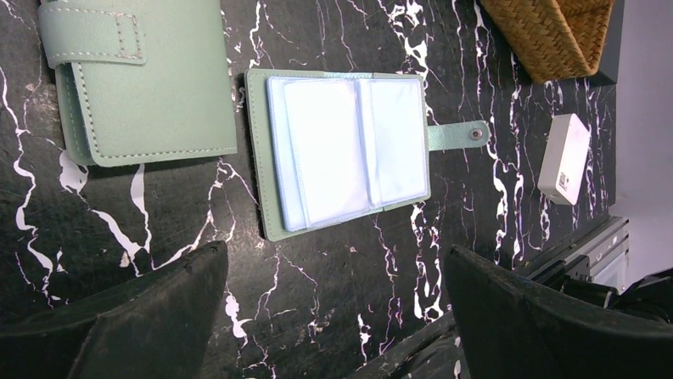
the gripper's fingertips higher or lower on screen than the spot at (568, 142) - lower
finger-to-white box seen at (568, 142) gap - 42.5 centimeters
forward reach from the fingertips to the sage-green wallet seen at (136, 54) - 6.6 centimeters
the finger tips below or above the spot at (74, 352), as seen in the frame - above
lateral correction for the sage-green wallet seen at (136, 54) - left
